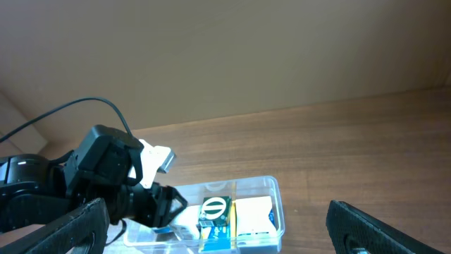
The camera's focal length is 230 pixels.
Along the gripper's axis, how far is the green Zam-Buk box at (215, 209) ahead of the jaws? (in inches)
11.9 in forward.
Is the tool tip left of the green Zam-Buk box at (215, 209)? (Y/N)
N
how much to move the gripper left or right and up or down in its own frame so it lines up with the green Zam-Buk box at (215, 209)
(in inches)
0.8 in left, 11.7 in down.
